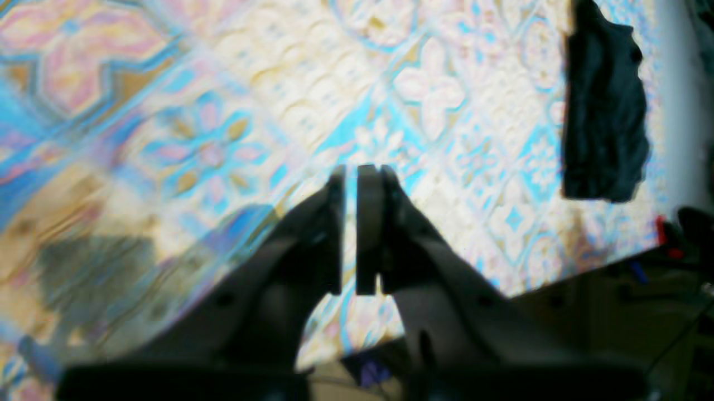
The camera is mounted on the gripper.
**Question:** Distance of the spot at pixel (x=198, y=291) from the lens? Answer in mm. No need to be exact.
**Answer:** roughly 179 mm

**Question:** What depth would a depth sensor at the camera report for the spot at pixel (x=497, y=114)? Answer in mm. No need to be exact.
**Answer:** roughly 324 mm

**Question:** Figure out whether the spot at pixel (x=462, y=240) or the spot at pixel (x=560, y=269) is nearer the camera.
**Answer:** the spot at pixel (x=462, y=240)

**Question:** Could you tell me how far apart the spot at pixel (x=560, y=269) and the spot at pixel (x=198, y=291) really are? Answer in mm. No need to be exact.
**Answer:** roughly 428 mm

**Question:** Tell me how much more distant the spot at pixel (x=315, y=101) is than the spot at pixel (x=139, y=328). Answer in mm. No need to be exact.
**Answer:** roughly 48 mm

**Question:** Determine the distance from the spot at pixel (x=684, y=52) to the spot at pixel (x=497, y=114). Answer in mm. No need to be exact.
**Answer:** roughly 721 mm

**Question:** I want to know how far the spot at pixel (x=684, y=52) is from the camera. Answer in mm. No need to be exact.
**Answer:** roughly 668 mm

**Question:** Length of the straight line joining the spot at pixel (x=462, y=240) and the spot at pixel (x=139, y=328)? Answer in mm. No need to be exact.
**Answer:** roughly 261 mm

